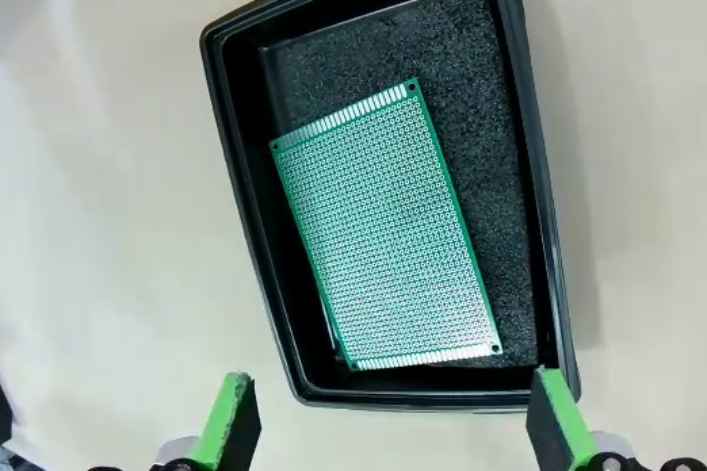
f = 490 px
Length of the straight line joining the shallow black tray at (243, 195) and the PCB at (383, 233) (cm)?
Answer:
It comes to 6.6 cm.
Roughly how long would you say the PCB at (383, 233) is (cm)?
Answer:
It's 12.2 cm long.
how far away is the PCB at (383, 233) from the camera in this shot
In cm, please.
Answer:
It's 21.2 cm away.
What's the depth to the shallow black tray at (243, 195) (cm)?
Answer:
Somewhere near 21.3 cm.
